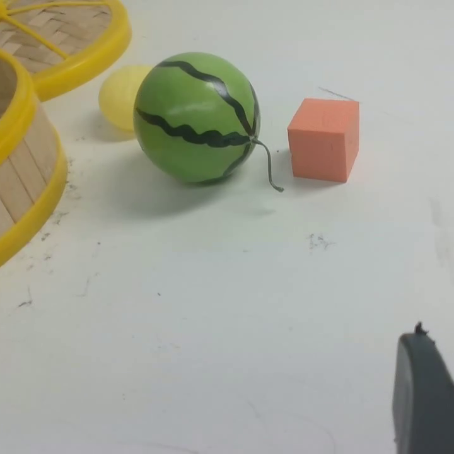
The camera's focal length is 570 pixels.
Input: Hey, how wide's the watermelon ball at column 196, row 108?
Output: 74 millimetres
Input: Guess how far the watermelon ball at column 196, row 108 is from the lens.
Output: 317 millimetres
